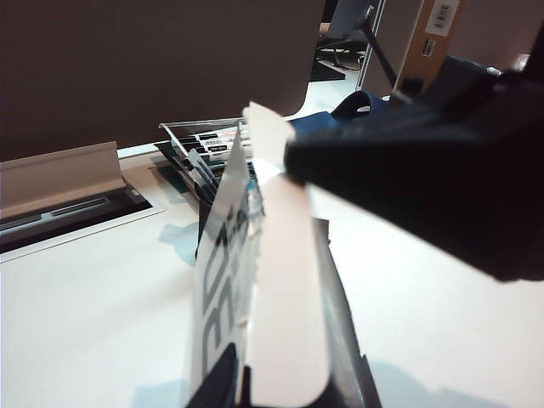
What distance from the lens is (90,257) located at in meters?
0.43

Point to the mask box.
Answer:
(223,281)

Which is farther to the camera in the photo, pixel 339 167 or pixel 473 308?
pixel 473 308

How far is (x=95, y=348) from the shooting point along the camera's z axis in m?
0.34

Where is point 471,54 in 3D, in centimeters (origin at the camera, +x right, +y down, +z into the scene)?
(54.1, -42.4, 109.3)

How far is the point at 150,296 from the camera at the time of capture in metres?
0.40

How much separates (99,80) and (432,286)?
1.643 feet

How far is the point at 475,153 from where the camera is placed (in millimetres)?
119

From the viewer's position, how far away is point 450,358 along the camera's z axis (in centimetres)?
38.7

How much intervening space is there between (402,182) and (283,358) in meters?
0.07

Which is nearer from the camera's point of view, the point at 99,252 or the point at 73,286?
the point at 73,286

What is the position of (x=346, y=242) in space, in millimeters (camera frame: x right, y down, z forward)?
(90, 51, 518)

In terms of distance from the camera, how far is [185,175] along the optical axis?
1.762 feet

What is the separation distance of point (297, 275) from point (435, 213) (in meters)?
0.06

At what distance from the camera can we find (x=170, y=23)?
537mm

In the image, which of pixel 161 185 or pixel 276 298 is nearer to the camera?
pixel 276 298

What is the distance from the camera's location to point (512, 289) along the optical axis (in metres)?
0.49
